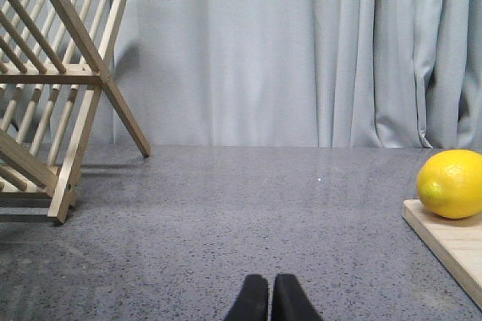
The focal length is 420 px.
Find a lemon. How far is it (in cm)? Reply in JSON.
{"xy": [457, 181], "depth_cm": 37.6}
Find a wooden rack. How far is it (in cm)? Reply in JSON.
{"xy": [53, 55], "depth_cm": 45.7}
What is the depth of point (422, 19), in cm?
67.9
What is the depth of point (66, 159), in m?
0.447
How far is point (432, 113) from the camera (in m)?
0.750
